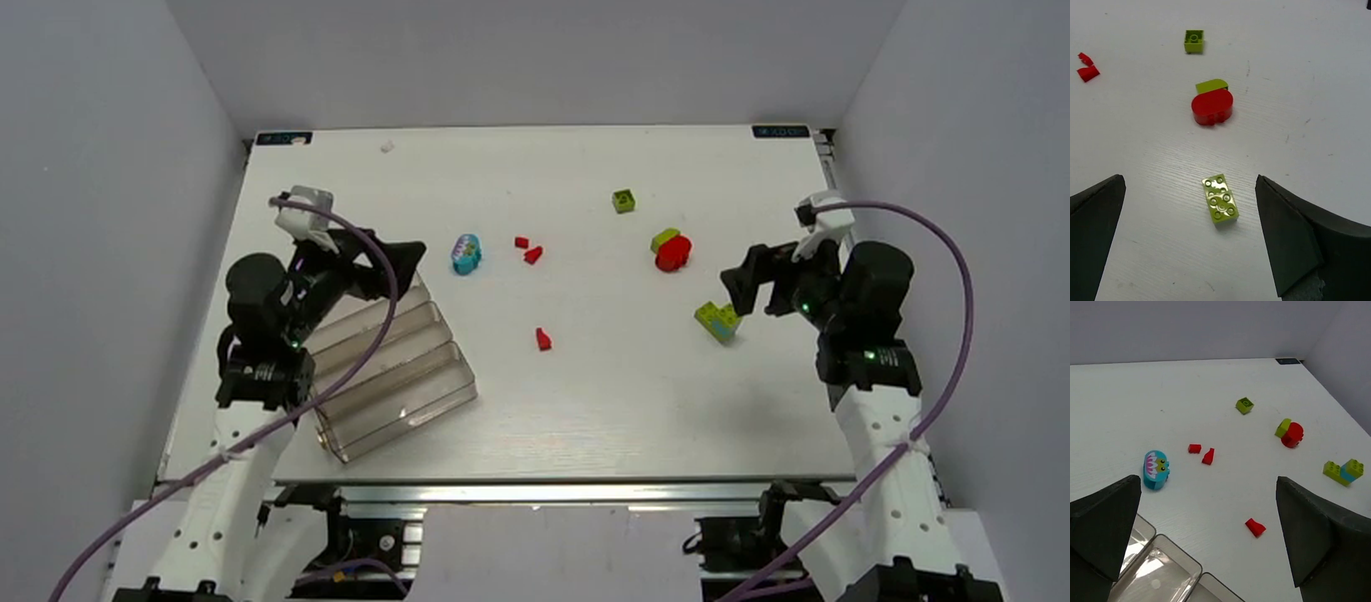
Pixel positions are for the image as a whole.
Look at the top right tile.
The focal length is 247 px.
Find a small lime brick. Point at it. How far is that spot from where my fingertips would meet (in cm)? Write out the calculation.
Where the fingertips would meet: at (1189, 181), depth ≈ 14.9 cm
Small lime brick: at (1194, 40), depth ≈ 42.1 cm
Ahead = object depth - fingertip depth = 42.1 - 14.9 = 27.2 cm
Right of the fingertips ≈ -0.3 cm
Down from the fingertips ≈ -21.2 cm
Total distance = √(ahead² + right² + down²) = √(27.2² + (-0.3)² + (-21.2)²) = 34.5 cm
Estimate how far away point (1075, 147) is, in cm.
39.5
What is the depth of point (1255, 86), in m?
0.40
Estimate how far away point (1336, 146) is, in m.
0.36
